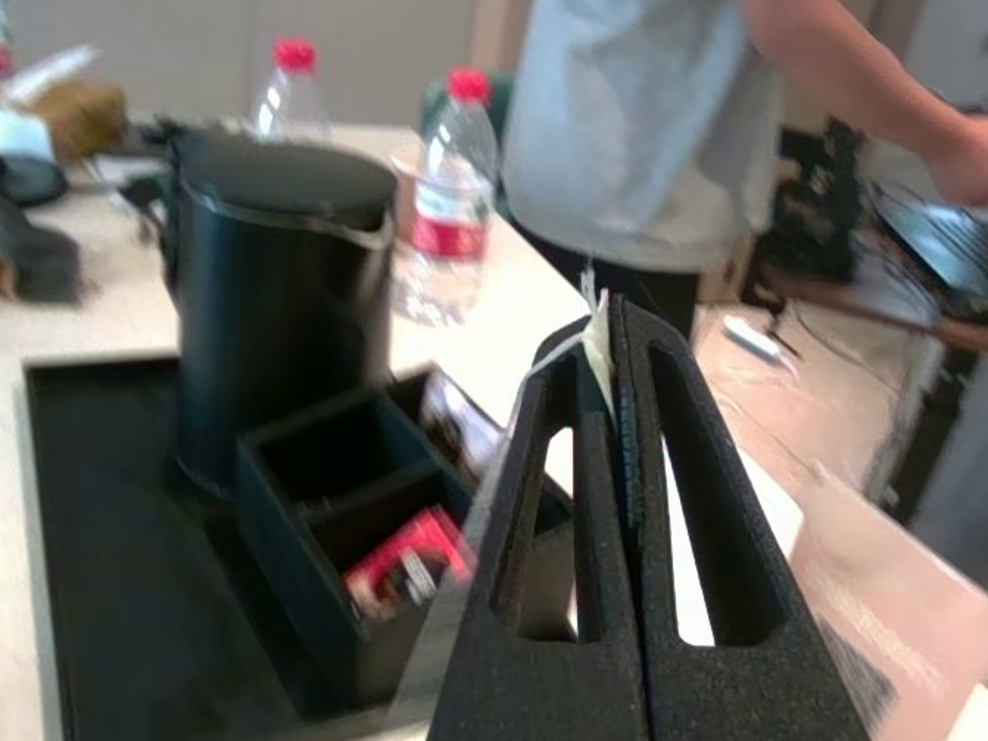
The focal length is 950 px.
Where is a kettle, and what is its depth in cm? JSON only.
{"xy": [276, 240], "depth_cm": 49.9}
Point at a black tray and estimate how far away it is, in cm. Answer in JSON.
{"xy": [198, 701], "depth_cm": 43.9}
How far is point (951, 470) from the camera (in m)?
1.736
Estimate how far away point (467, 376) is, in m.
0.752
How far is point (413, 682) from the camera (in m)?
0.440
